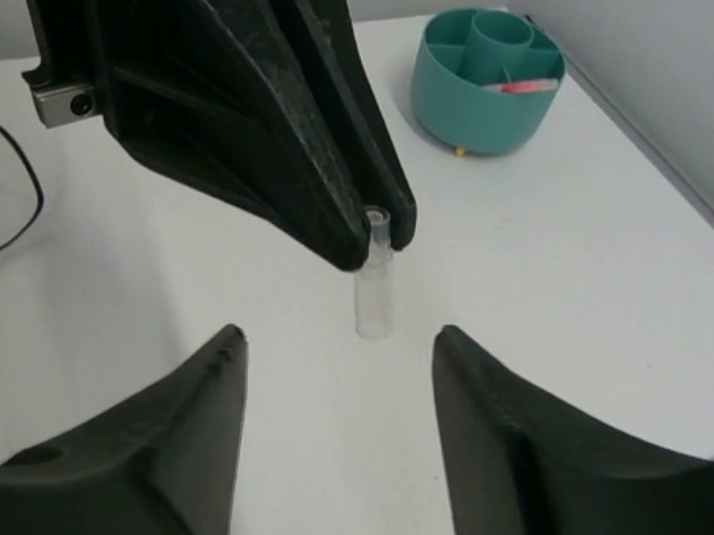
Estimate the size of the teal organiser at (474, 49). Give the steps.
Real size ≈ 14.7 cm
Opposite edges: (452, 145), (512, 14)
Size in pixels = √((512 − 452)² + (145 − 14)²) = 144 px
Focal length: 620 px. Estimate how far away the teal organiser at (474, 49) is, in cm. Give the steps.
Distance from the camera = focal length × real size ÷ size in pixels = 620 × 14.7 ÷ 144 = 63.3 cm
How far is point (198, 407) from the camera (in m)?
0.100
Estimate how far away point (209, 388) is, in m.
0.107
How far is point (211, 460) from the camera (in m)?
0.109
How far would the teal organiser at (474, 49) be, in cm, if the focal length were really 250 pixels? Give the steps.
Distance from the camera = focal length × real size ÷ size in pixels = 250 × 14.7 ÷ 144 = 25.5 cm
